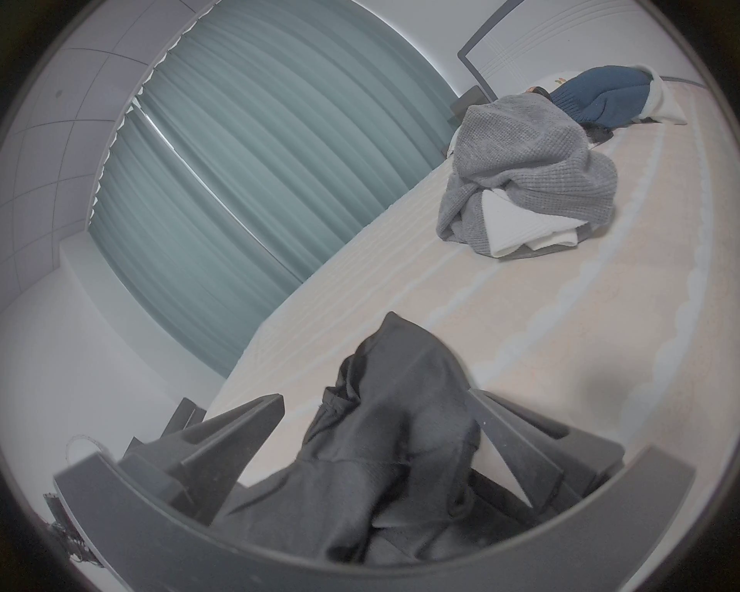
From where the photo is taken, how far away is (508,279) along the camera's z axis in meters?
0.15

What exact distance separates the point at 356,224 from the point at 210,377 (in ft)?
7.46

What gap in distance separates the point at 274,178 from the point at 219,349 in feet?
5.71

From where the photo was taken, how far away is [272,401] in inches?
3.12

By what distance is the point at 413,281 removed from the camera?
259mm

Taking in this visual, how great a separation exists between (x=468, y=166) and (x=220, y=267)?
5.700 ft

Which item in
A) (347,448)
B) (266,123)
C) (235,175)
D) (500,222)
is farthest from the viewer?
(235,175)

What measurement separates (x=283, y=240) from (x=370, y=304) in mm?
1236

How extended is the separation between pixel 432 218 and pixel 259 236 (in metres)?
1.30

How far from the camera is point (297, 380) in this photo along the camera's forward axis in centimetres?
28.7

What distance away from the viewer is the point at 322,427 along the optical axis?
0.15 metres

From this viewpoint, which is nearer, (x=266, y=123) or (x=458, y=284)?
(x=458, y=284)

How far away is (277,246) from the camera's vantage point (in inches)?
51.91

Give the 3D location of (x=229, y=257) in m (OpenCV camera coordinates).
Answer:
(-1.068, -0.298, 1.316)

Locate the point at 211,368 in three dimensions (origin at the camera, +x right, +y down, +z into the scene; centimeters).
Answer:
(-183.8, 83.5, 186.5)

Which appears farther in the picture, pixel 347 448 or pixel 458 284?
pixel 458 284

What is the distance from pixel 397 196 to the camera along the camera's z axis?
1.22m

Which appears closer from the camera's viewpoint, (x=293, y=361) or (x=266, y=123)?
(x=293, y=361)

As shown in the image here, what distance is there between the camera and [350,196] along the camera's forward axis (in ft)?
3.95

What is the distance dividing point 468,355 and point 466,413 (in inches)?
1.96

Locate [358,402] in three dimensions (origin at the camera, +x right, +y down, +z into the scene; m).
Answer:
(-0.009, 0.093, 0.161)

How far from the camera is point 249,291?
57.39 inches

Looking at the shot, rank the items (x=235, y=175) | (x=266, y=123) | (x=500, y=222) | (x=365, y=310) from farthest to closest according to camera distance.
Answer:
1. (x=235, y=175)
2. (x=266, y=123)
3. (x=365, y=310)
4. (x=500, y=222)
